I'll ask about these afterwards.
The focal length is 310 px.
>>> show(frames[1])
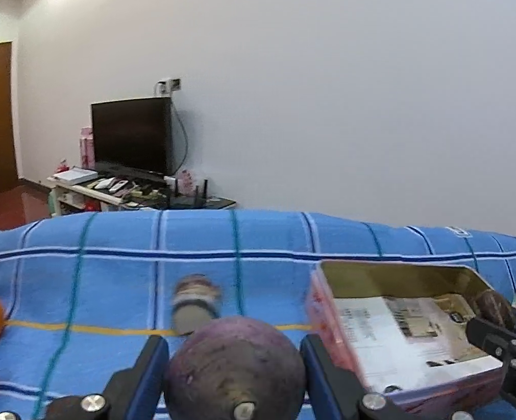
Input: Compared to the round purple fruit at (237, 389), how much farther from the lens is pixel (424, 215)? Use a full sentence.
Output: From the viewpoint, pixel (424, 215) is farther than the round purple fruit at (237, 389) by approximately 108.1 cm.
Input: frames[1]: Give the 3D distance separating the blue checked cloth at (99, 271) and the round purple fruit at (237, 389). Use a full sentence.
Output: The round purple fruit at (237, 389) lies at a distance from the blue checked cloth at (99, 271) of about 23.2 cm.
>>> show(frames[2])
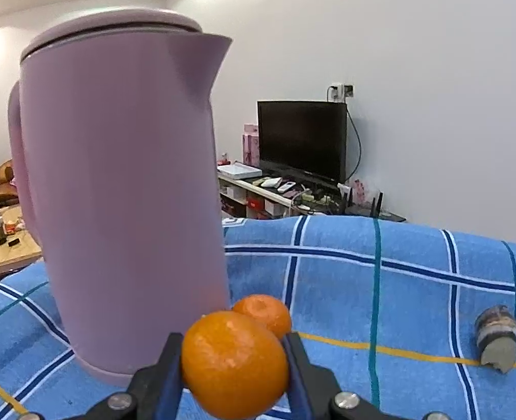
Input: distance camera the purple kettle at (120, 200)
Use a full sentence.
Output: The z-distance from the camera to the purple kettle at (120, 200) is 14.7 cm.
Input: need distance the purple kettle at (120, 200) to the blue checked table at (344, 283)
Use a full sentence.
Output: A string stretched from the purple kettle at (120, 200) to the blue checked table at (344, 283) would measure 19.2 cm.
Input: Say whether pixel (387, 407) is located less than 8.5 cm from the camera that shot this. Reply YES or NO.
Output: NO
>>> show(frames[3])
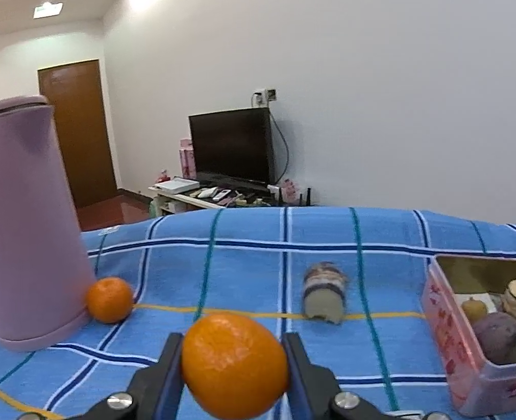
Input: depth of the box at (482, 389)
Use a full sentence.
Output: From where the picture was taken, the box at (482, 389) is about 13.2 cm away.
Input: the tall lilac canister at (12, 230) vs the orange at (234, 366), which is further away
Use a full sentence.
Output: Comparing the tall lilac canister at (12, 230) with the orange at (234, 366), the object at greater depth is the tall lilac canister.
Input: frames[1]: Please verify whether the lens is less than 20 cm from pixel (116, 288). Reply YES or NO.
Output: NO
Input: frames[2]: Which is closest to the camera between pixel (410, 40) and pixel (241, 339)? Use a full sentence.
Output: Comparing how far pixel (410, 40) and pixel (241, 339) are from the camera, the nearer is pixel (241, 339).
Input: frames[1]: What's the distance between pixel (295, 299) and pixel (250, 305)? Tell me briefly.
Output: Pixel (295, 299) and pixel (250, 305) are 4.5 cm apart.
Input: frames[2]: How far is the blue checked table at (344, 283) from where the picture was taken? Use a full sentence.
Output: The camera is separated from the blue checked table at (344, 283) by 25.5 cm.
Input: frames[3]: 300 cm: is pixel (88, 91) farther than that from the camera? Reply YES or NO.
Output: YES
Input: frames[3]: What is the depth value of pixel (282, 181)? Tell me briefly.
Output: The camera sees pixel (282, 181) at a depth of 181.0 cm.
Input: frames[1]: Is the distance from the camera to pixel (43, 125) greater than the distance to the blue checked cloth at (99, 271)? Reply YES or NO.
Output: YES
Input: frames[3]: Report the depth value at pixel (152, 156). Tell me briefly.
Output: In camera coordinates, pixel (152, 156) has a depth of 319.7 cm.
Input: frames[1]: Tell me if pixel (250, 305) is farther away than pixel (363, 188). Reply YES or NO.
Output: NO
